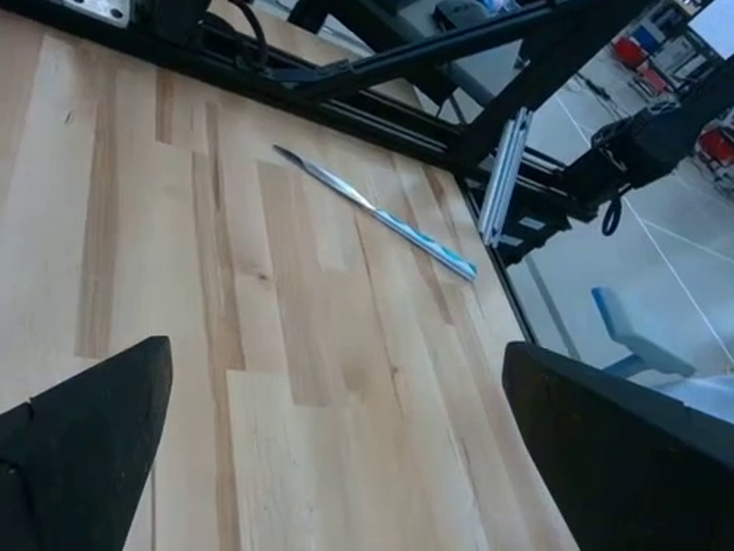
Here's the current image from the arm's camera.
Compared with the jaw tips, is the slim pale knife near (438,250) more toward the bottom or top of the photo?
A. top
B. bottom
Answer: A
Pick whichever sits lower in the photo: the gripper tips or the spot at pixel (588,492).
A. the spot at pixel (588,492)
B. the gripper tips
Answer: A
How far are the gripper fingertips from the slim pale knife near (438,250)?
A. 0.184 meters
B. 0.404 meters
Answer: B
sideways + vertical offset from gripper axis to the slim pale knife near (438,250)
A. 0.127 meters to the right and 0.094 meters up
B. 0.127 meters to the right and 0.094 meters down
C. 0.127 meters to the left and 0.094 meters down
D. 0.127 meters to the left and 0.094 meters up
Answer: B
